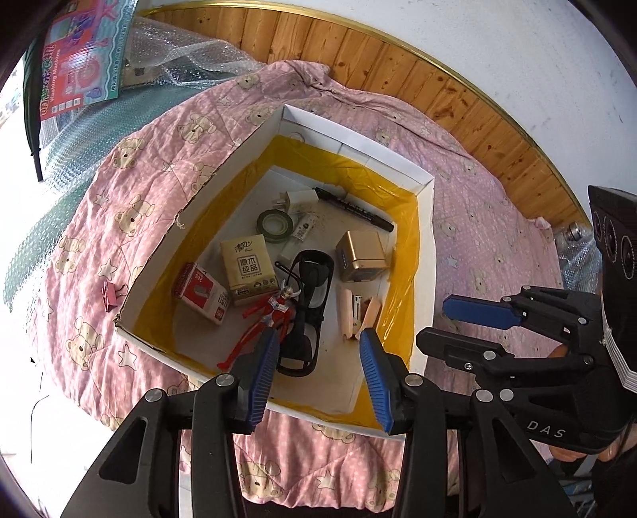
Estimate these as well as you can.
Give an estimate of the distance between the quilt @ (131, 191) and the box @ (426, 247). Answer in mm. Straight line: 416 mm.
What's the range from the camera to the quilt @ (131, 191) (mm)? That's 280 mm.
In this picture, how far from the camera is the box @ (426, 247) (mm)? 247 mm or so.
am i right that the spot at (371, 119) is further from camera than the spot at (262, 132) yep
Give me the direct distance from the pink binder clip @ (111, 293) to the spot at (457, 317). Answer in mm. That's roughly 359 mm.
